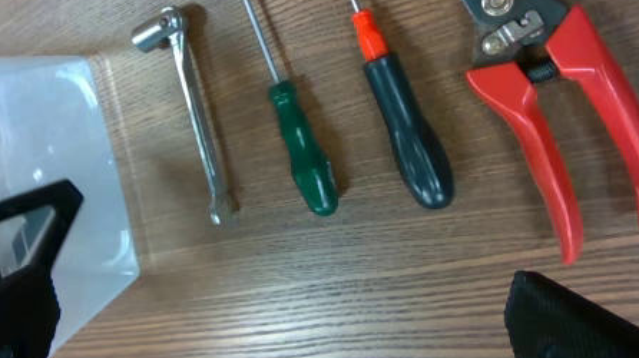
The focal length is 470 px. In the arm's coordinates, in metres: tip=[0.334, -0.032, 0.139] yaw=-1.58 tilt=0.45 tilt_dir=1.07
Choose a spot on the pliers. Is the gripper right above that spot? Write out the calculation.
Pliers: pixel (537, 43)
Going straight down, the gripper lands at: (395, 137)
Error right in the image: about 0.054 m
Error up in the image: about 0.043 m
Image right, in the arm's axes = (cos(yaw), sin(yaw)) = (cos(-1.58), sin(-1.58)) = (-0.009, -1.000)
Image up, in the arm's axes = (-sin(yaw), cos(yaw)) = (1.000, -0.009)
Move = error right * image right + error up * image up = 0.054 * (-0.009, -1.000) + 0.043 * (1.000, -0.009) = (0.043, -0.054) m
New position = tip + move = (0.334, -0.032) + (0.043, -0.054) = (0.377, -0.086) m
Length of the move = sqrt(0.043^2 + (-0.054)^2) = 0.069 m
Lined up (within 0.02 m)? 0.069 >= 0.02, so no
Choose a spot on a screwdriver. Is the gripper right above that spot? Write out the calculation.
Screwdriver: pixel (311, 171)
Going straight down, the gripper lands at: (395, 137)
Error right in the image: about -0.042 m
Error up in the image: about -0.023 m
Image right, in the arm's axes = (cos(yaw), sin(yaw)) = (cos(-1.58), sin(-1.58)) = (-0.009, -1.000)
Image up, in the arm's axes = (-sin(yaw), cos(yaw)) = (1.000, -0.009)
Move = error right * image right + error up * image up = -0.042 * (-0.009, -1.000) + (-0.023) * (1.000, -0.009) = (-0.023, 0.042) m
New position = tip + move = (0.334, -0.032) + (-0.023, 0.042) = (0.311, 0.010) m
Length of the move = sqrt((-0.023)^2 + 0.042^2) = 0.048 m
Lined up (within 0.02 m)? 0.048 >= 0.02, so no
